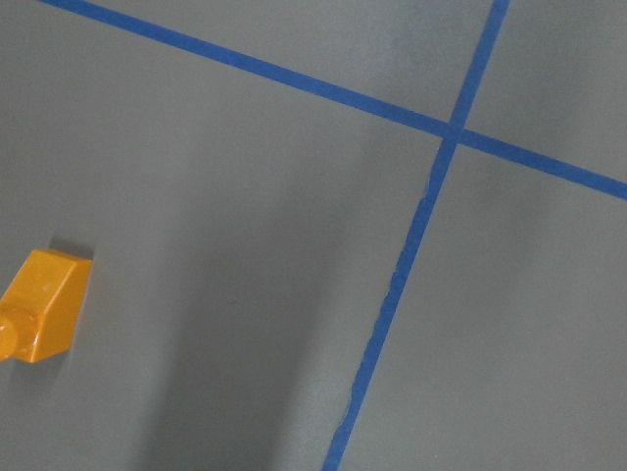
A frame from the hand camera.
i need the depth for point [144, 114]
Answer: 30.5 cm.
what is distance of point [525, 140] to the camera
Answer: 29.0 cm.
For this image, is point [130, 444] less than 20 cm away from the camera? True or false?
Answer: False.
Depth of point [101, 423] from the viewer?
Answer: 30.7 cm.
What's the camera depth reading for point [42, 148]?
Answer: 30.9 cm.
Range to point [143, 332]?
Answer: 30.5 cm.
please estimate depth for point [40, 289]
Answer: 27.8 cm.
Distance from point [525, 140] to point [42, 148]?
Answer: 32.2 cm.
